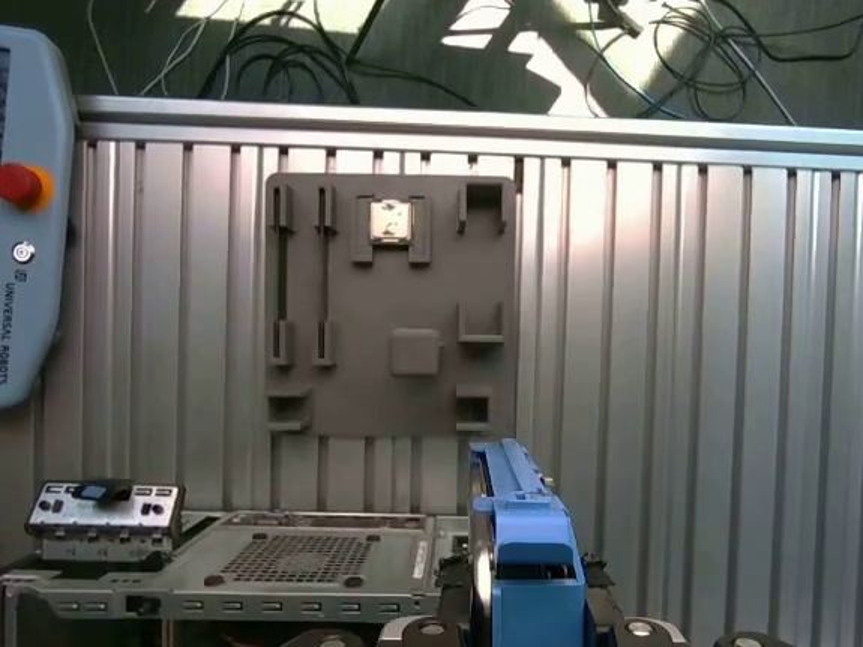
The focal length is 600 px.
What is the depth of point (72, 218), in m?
0.490
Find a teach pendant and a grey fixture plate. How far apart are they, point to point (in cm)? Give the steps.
Teach pendant: pixel (23, 224), depth ≈ 45.5 cm
Grey fixture plate: pixel (392, 306), depth ≈ 49.5 cm
Offset in the image plane ≈ 28.8 cm
Depth offset = 49.5 − 45.5 = 4.0 cm
Total distance = √(offset in the image plane² + depth offset²) = √(28.8² + 4.0²) = 29.1 cm
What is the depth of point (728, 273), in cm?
51.2
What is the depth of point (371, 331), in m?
0.495
